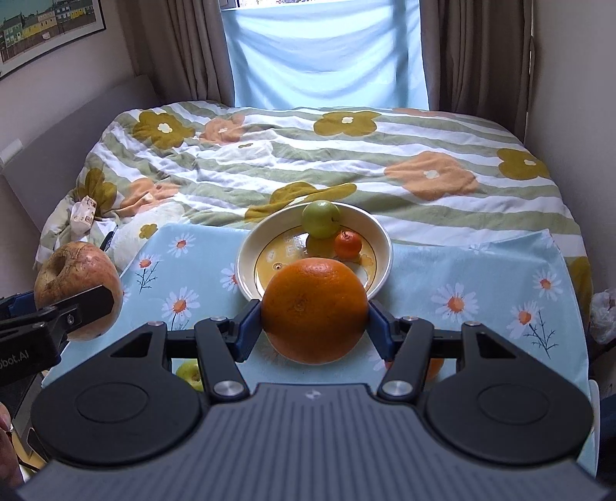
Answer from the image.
1. What's the camera-distance offset of point (75, 233) beyond point (247, 415)? Use m. Answer in JSON.
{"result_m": 0.790}
2. What depth would a depth sensor at the camera report for point (136, 131)? Use m. Answer in JSON.
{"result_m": 1.107}
3. Report the depth value at point (360, 184). Use m. Answer in JSON.
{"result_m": 0.801}
4. How far is point (184, 120) away from point (136, 131)? Use m. Answer in JSON.
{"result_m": 0.293}
